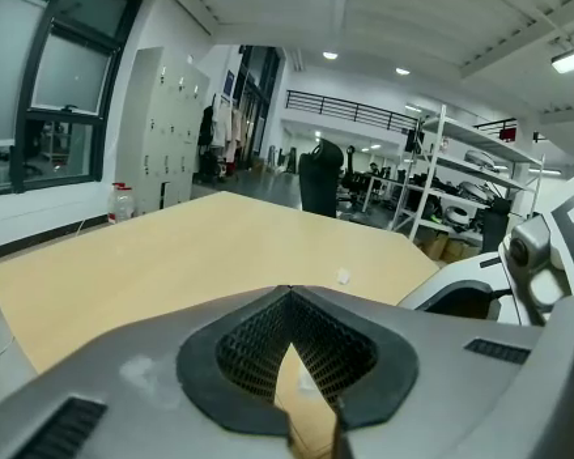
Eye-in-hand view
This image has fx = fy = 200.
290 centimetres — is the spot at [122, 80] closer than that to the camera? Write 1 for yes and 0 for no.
1

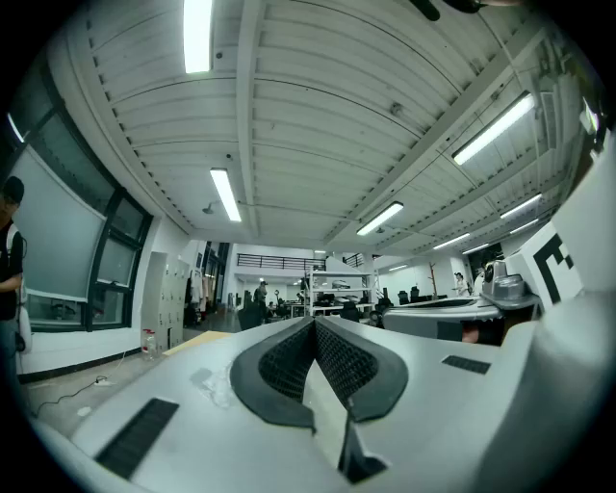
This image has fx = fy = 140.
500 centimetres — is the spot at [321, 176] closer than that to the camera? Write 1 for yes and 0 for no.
1

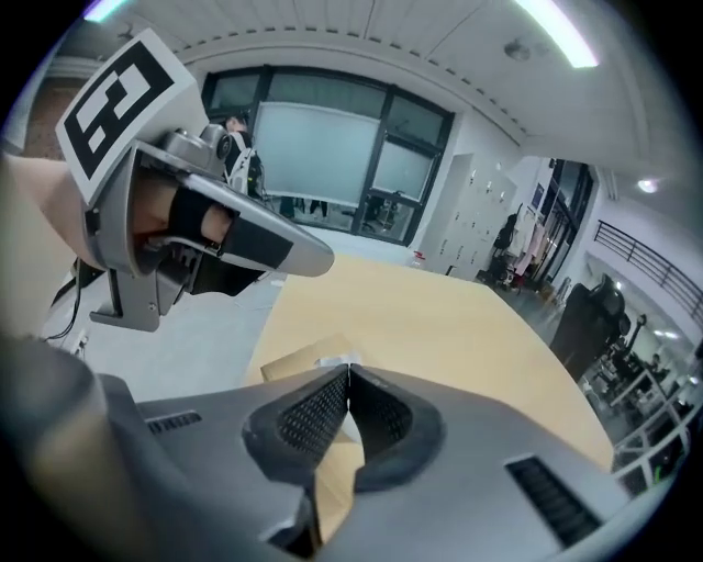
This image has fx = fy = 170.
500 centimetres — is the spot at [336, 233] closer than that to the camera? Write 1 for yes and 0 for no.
1

